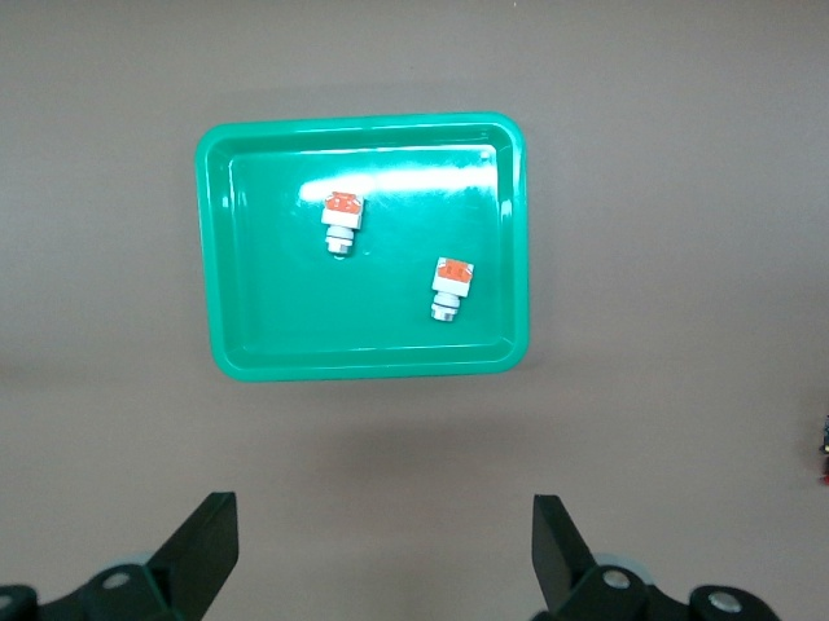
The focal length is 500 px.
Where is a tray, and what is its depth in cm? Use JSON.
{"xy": [298, 311], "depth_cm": 54.7}
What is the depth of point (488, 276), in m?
0.539
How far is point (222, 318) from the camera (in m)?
0.523
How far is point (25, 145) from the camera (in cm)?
52.9
